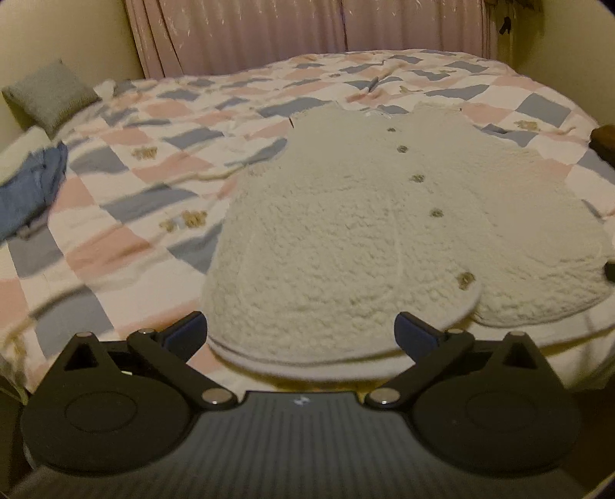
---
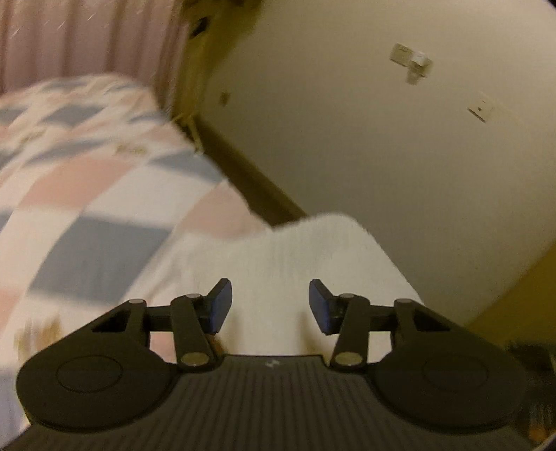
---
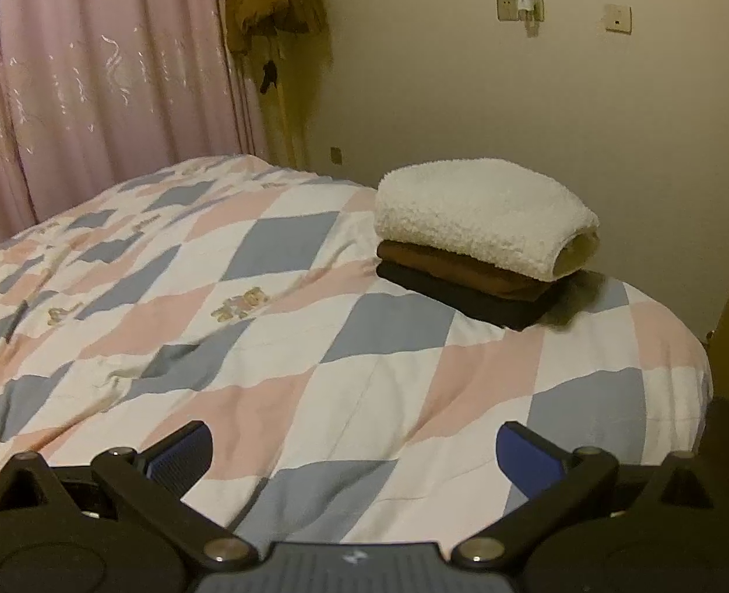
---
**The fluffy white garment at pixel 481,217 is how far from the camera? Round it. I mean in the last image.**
approximately 48 cm

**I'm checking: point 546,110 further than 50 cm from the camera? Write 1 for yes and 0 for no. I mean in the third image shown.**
1

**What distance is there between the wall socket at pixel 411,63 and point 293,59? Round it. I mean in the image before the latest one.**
approximately 65 cm

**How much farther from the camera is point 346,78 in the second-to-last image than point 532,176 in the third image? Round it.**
49 cm

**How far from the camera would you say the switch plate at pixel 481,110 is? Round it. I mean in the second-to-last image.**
approximately 71 cm

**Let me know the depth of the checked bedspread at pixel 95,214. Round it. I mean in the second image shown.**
approximately 29 cm

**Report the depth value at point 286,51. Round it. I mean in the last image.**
approximately 192 cm

